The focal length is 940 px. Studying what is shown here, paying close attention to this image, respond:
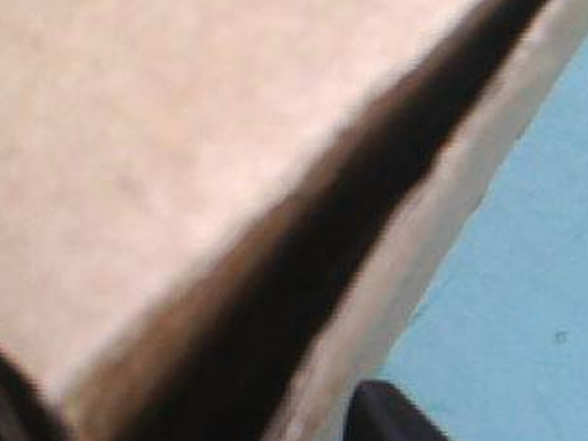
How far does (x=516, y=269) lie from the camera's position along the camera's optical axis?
0.907 ft

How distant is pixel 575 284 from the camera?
0.276 m

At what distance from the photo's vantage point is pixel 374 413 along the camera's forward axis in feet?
0.362

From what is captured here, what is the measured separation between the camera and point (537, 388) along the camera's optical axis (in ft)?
0.867

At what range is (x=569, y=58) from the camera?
30.1 cm

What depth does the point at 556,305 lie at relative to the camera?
10.76 inches

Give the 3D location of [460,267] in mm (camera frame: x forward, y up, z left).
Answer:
(275, -13, -46)

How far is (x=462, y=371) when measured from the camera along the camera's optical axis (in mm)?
264

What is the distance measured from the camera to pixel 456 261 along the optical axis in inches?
10.85

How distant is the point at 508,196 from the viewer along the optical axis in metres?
0.285
